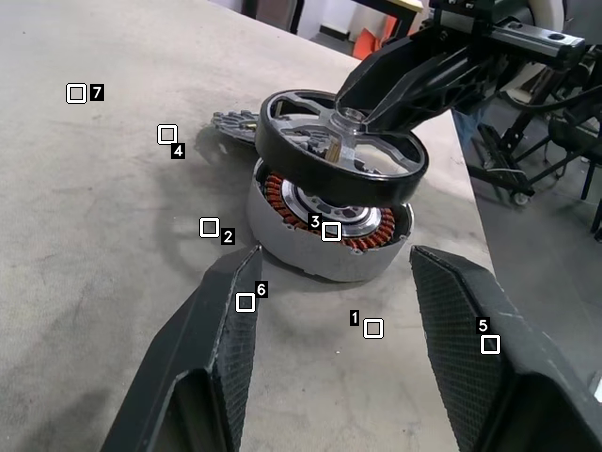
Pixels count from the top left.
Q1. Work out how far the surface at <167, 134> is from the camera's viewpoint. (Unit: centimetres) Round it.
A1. ~24 centimeters

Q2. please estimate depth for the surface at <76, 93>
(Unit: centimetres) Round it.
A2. ~25 centimeters

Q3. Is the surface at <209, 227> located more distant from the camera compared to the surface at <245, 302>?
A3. yes

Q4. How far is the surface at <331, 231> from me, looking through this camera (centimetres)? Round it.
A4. ~18 centimeters

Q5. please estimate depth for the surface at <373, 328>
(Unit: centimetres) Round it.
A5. ~17 centimeters

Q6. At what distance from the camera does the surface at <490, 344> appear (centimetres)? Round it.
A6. ~6 centimeters

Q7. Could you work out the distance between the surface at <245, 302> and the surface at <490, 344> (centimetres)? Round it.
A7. ~5 centimeters

